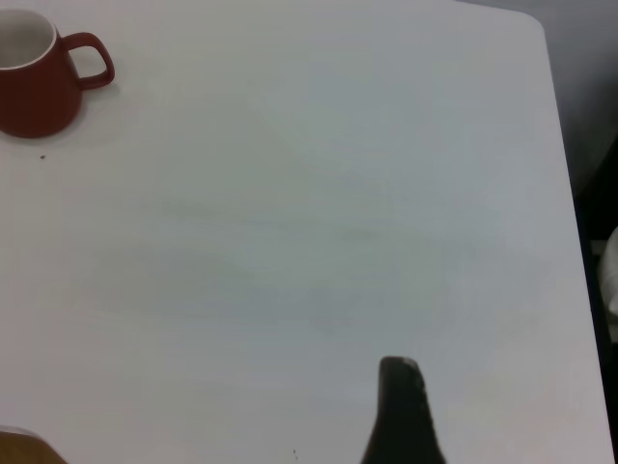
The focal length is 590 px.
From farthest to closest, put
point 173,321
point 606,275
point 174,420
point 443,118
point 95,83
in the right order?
point 606,275
point 443,118
point 95,83
point 173,321
point 174,420

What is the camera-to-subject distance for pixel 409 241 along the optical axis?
1.745 ft

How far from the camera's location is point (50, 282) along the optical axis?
480 mm

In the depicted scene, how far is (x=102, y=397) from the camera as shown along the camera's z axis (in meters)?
0.44

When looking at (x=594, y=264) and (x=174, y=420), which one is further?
(x=594, y=264)

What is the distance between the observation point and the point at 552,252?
539 mm

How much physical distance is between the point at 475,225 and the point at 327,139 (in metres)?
0.16

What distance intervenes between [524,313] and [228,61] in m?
0.38

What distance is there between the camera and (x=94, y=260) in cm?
49.3

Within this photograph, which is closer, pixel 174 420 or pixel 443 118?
pixel 174 420

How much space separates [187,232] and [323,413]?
0.632ft

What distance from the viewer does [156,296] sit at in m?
0.48

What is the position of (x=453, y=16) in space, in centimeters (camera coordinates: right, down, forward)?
(17.3, -25.5, 68.7)

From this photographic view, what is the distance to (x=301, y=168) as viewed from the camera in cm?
56.0

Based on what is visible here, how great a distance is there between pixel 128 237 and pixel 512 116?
1.327 feet

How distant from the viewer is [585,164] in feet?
3.09

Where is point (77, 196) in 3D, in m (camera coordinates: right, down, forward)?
(-0.199, -0.036, 0.522)

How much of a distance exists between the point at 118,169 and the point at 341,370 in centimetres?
27.1

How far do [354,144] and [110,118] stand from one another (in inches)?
9.35

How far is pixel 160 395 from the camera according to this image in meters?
0.44

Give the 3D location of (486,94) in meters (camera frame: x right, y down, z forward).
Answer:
(0.194, -0.152, 0.631)

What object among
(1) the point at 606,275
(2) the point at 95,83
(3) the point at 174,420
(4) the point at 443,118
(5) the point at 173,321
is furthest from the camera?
(1) the point at 606,275

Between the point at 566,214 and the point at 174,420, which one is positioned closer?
the point at 174,420
